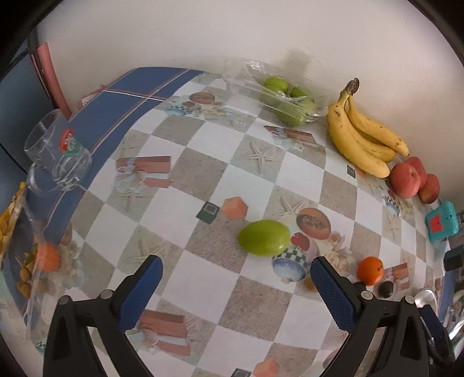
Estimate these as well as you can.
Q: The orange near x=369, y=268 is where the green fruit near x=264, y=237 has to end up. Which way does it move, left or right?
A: right
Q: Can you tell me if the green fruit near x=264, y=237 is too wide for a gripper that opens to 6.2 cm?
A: No
